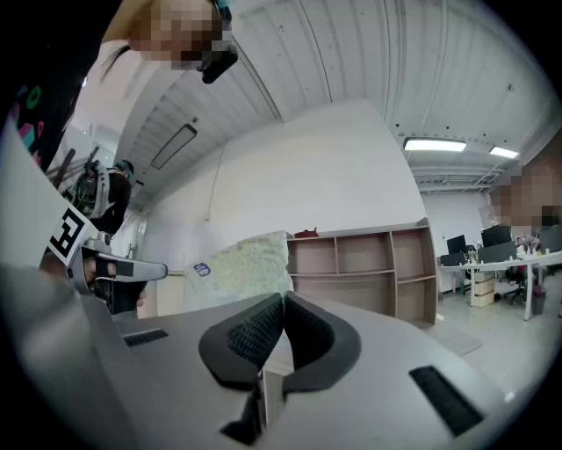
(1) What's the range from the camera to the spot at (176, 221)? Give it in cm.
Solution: ~183.7 centimeters
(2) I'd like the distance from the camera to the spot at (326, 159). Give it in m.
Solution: ~1.084 meters
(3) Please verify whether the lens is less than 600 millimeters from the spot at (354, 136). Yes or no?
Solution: no
